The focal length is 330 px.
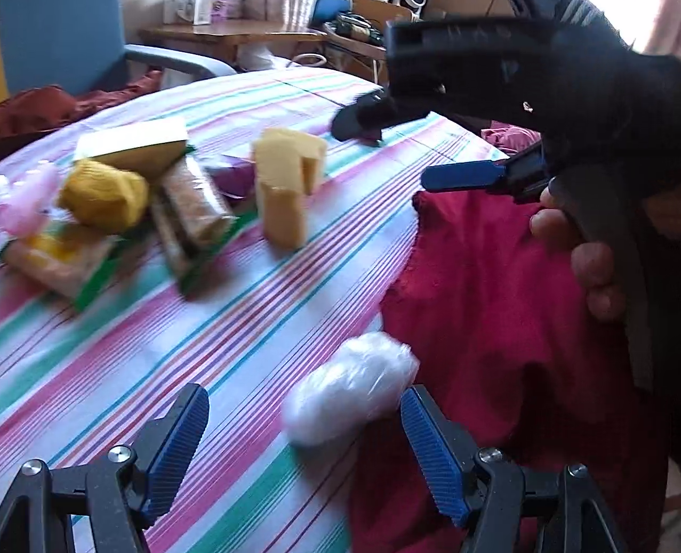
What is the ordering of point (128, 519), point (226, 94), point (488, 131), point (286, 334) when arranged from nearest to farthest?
point (128, 519)
point (286, 334)
point (226, 94)
point (488, 131)

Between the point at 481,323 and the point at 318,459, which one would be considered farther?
the point at 481,323

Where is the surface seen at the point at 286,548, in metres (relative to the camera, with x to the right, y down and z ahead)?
(-0.021, 0.120, 0.107)

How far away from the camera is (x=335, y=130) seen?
153mm

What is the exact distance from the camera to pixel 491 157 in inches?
19.76

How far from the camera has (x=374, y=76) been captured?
1761 millimetres

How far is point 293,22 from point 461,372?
1.61m

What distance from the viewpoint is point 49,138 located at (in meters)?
0.27

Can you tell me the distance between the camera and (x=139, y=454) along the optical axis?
0.06 meters

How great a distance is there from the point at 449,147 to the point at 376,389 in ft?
1.46

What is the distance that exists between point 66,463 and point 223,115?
0.40m

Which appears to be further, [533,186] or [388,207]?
[388,207]

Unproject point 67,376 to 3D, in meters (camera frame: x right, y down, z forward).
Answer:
(-0.147, 0.053, 0.126)

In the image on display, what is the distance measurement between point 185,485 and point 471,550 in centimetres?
12.7

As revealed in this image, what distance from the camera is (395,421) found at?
15.0cm

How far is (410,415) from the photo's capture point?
4.06 inches

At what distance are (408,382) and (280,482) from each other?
76 millimetres

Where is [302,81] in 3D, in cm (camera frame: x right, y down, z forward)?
(-6.0, -36.6, 53.0)

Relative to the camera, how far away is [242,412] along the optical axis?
147 millimetres

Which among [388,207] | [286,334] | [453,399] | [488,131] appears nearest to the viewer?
[453,399]

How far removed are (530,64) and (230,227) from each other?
0.17 metres

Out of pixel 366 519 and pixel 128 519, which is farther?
pixel 366 519

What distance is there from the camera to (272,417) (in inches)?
5.84
